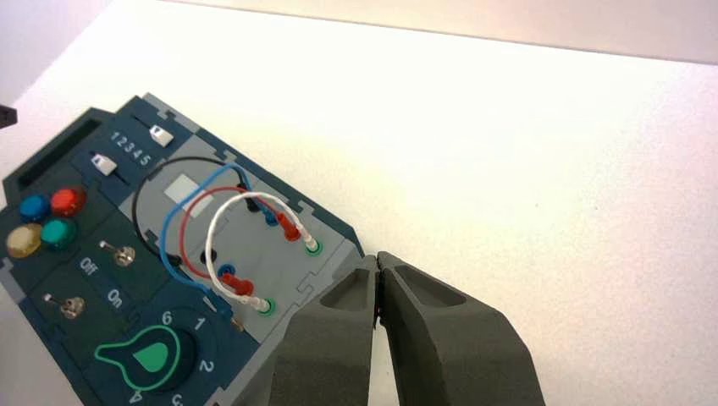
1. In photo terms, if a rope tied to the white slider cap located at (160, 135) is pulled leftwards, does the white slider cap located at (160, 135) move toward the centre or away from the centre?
away from the centre
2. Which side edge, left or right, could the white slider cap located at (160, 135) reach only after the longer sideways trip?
right
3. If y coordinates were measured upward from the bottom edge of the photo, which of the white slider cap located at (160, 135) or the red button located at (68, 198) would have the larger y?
the white slider cap
